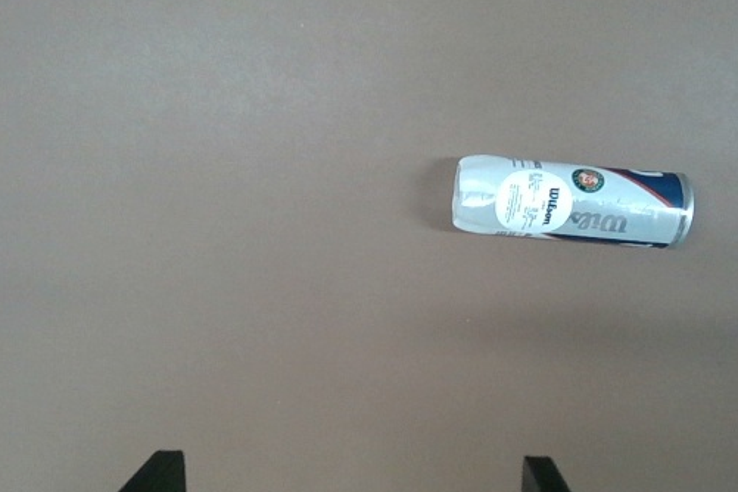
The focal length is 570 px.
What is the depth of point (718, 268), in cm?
60.4
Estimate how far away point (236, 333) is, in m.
0.64
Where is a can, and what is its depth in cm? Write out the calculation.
Pixel: (505, 196)
Edge pixels: (454, 192), (692, 211)
Size in the image = √((692 − 454)² + (211 − 192)²) = 239 px
Physical size ≈ 21.9 cm
Depth = focal length × physical size / size in the image = 570 × 21.9 / 239 = 52.2 cm
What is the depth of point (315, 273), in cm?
62.2
